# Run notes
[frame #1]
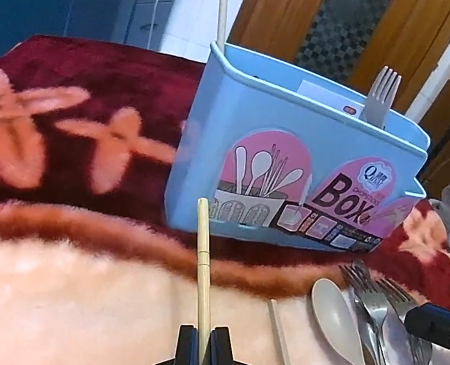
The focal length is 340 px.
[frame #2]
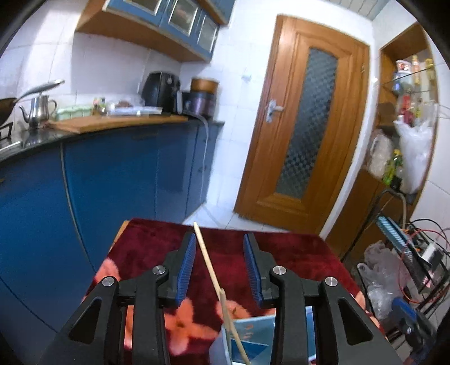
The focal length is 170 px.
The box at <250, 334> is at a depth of 161 mm.
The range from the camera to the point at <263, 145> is 1263 mm.
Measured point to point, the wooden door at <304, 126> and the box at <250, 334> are 1321 mm apart.
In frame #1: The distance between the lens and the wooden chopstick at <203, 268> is 131 mm.
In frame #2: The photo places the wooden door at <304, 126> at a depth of 1134 mm.
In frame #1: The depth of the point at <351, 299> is 210 mm.
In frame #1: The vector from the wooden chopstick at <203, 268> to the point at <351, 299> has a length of 132 mm.
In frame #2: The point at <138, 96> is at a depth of 980 mm.
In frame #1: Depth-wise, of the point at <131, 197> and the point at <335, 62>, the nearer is the point at <131, 197>.
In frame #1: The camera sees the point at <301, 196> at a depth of 202 mm.
